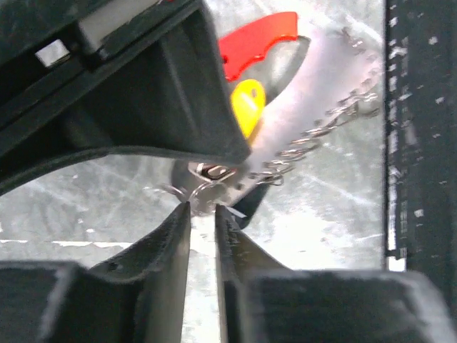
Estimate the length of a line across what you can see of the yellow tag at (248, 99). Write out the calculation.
Actual size ≈ 2.3 cm
Endpoints: (241, 82), (258, 122)
Apparent size = sqrt((258 - 241)^2 + (122 - 82)^2) = 43 px
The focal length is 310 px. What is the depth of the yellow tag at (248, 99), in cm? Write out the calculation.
Depth = focal length * actual size / apparent size = 310 * 2.3 / 43 = 16.6 cm
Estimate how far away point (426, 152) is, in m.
0.207
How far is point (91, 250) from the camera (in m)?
0.199
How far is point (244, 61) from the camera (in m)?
0.184
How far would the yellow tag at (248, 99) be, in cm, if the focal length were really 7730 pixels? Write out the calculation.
Depth = focal length * actual size / apparent size = 7730 * 2.3 / 43 = 413.5 cm
